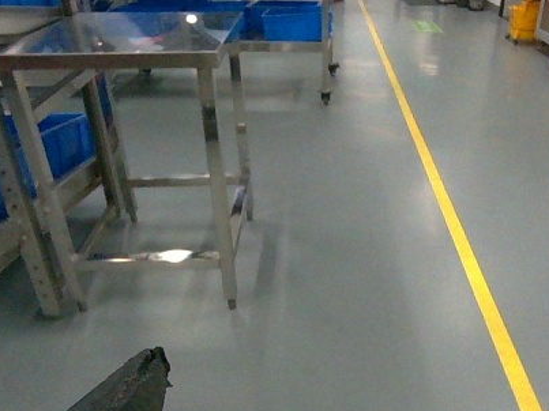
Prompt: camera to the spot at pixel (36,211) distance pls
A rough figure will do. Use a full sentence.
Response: Judging by eye, the spot at pixel (36,211) is 1.6m from the camera.

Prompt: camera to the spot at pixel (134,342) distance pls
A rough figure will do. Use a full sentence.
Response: Judging by eye, the spot at pixel (134,342) is 1.6m from the camera.

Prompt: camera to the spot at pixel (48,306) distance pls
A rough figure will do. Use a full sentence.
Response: Judging by eye, the spot at pixel (48,306) is 1.7m from the camera.

